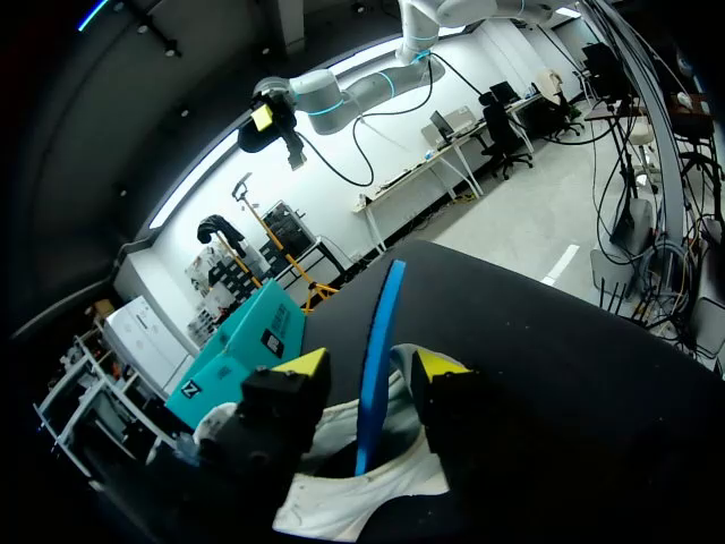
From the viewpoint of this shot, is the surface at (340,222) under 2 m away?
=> No.
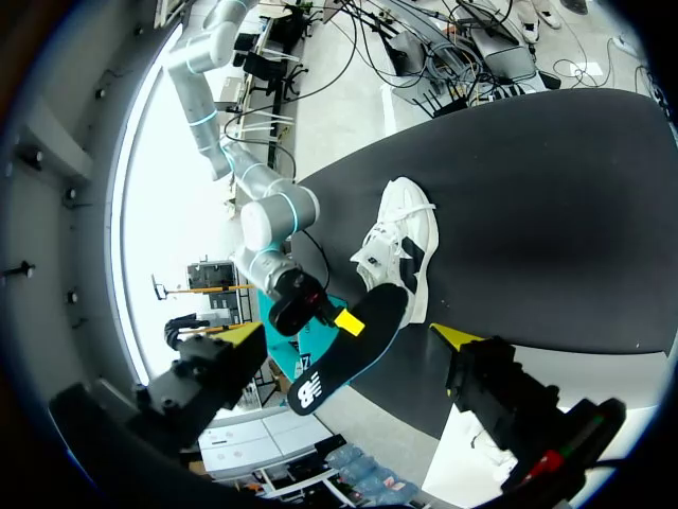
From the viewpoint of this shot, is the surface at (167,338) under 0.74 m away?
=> No.
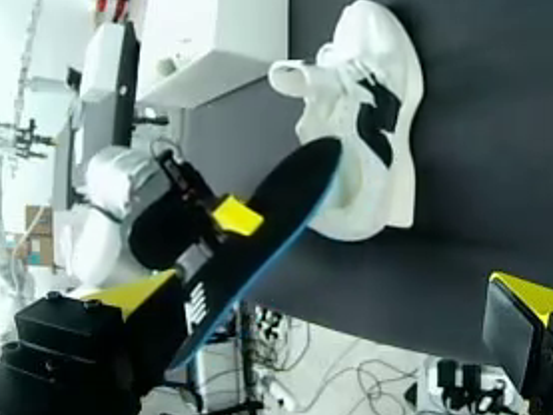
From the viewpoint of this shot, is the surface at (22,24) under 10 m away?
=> Yes.
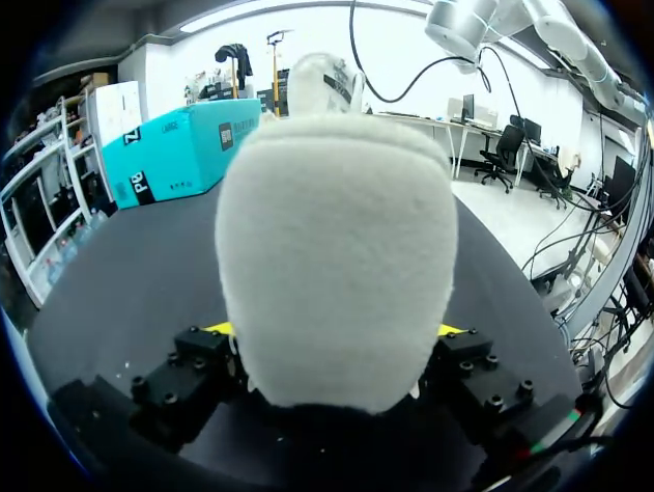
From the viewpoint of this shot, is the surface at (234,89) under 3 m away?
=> Yes.
